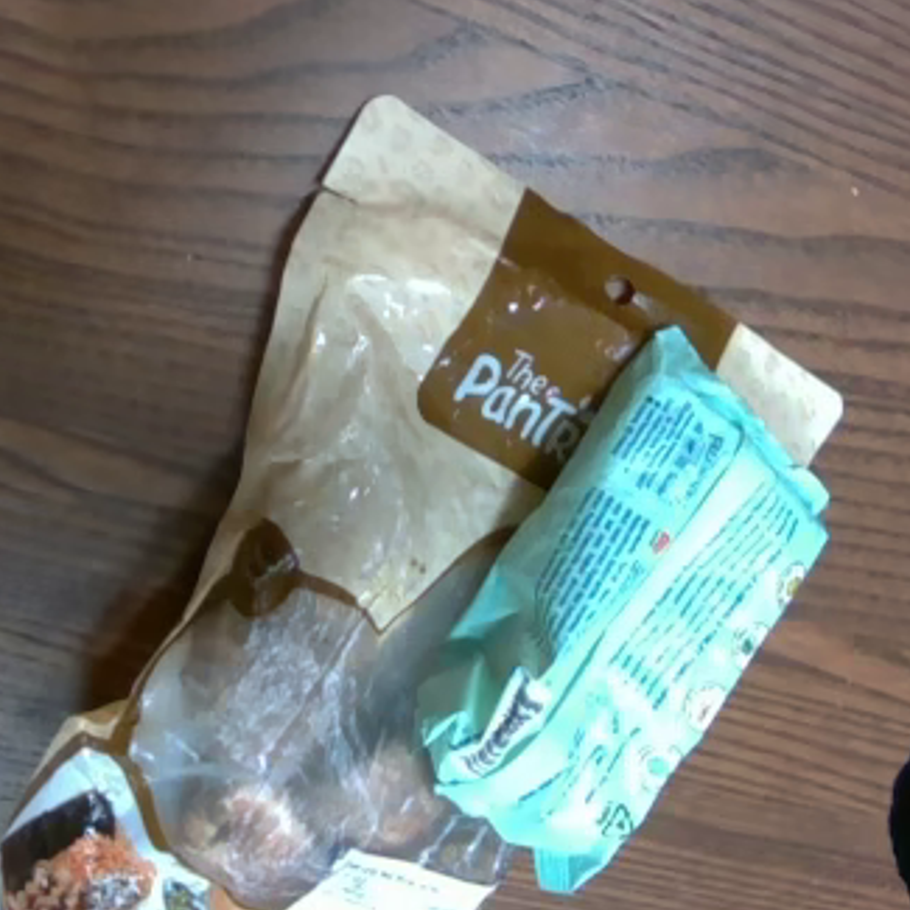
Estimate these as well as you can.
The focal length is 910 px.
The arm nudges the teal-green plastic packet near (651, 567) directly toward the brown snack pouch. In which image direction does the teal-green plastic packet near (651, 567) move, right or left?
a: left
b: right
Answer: a
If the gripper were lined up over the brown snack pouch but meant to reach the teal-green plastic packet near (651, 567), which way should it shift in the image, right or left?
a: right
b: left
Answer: a
